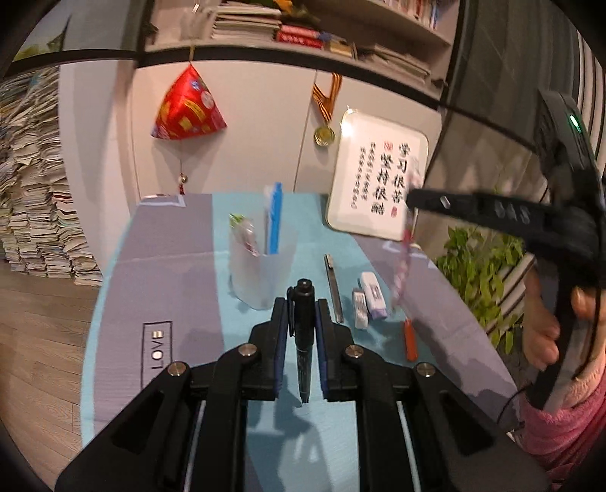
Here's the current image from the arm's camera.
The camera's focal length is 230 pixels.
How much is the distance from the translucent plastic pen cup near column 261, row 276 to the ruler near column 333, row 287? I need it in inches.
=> 5.0
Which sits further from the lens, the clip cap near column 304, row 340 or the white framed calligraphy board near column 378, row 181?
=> white framed calligraphy board
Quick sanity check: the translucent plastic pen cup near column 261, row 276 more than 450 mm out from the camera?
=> Nope.
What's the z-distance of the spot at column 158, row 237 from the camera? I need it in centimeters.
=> 33.8
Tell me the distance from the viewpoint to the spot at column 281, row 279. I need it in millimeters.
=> 266
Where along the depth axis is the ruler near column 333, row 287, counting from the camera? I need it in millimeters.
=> 330
